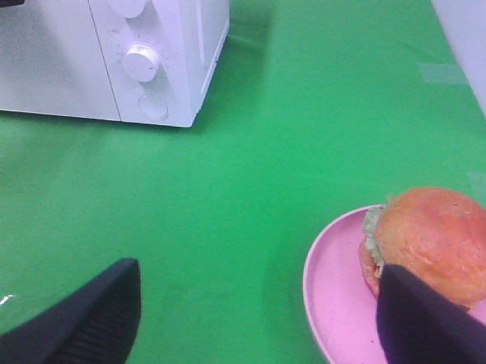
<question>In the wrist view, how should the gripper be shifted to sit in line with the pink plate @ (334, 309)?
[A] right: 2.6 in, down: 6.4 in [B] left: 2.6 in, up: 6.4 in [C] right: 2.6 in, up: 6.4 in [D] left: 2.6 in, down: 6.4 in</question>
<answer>A</answer>
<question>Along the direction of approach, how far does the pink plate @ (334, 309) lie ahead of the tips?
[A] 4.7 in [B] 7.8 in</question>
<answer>B</answer>
